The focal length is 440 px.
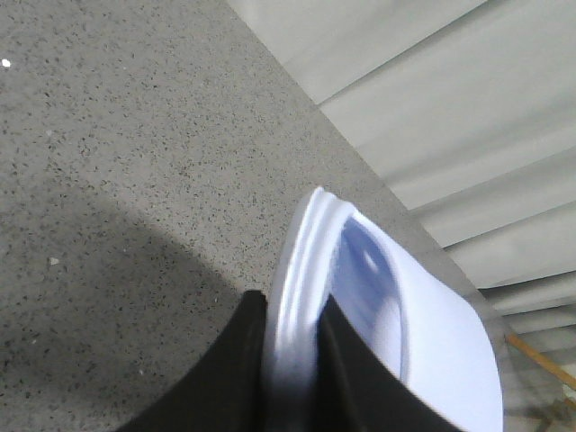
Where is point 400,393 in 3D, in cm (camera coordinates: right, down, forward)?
(1.8, 3.1, 7.2)

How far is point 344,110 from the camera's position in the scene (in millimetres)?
574

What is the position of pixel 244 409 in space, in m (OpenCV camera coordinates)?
(-0.007, 0.032, 0.067)

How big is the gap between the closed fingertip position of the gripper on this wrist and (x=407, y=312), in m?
0.041

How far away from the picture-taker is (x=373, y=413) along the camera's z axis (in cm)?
6.5

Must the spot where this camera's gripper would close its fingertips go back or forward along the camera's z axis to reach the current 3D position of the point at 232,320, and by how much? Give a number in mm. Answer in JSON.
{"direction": "back", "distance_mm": 22}

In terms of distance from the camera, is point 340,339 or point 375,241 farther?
point 375,241

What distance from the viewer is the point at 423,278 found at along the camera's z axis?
0.152 metres

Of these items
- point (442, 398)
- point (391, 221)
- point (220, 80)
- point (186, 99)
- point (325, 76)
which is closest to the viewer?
point (442, 398)

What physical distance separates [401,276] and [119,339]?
178 millimetres

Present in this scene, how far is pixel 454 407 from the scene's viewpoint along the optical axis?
0.138 m

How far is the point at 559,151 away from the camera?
590 mm

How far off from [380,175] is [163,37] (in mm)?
399

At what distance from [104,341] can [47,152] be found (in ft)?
0.362

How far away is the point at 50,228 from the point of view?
239mm

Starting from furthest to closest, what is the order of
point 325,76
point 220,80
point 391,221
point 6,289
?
point 391,221, point 325,76, point 220,80, point 6,289

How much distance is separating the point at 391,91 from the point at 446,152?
0.152 meters

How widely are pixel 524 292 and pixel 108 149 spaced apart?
0.911 meters

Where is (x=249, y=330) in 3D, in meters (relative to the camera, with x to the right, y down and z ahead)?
(-0.008, 0.027, 0.089)

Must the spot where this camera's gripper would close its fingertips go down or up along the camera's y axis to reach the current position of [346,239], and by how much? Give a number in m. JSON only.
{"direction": "up", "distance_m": 0.019}

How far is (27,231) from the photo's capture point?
0.229 metres

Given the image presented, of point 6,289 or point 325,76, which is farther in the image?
point 325,76

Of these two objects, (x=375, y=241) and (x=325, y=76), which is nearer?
(x=375, y=241)

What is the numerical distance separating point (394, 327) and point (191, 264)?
192mm

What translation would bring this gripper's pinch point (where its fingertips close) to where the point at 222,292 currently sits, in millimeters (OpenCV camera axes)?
(-48, 37, 210)

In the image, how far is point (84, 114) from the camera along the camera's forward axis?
0.924ft

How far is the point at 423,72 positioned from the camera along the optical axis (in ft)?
1.699
